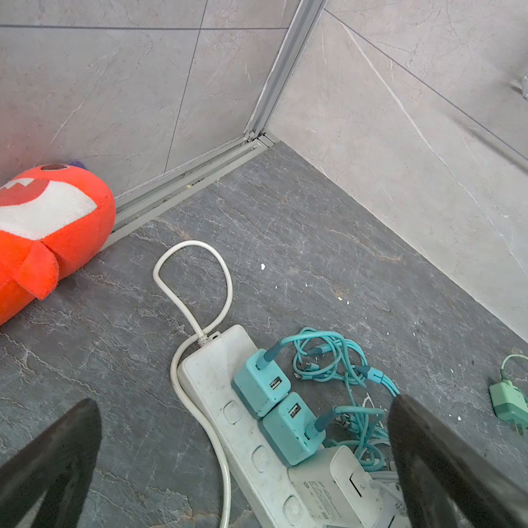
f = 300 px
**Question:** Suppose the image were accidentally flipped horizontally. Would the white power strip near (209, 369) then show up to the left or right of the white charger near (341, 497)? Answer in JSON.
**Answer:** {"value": "right"}

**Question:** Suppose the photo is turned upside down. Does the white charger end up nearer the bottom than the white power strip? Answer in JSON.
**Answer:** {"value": "no"}

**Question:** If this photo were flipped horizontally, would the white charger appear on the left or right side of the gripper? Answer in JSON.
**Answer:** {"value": "left"}

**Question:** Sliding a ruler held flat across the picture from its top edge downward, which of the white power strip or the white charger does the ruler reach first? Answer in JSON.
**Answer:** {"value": "the white power strip"}

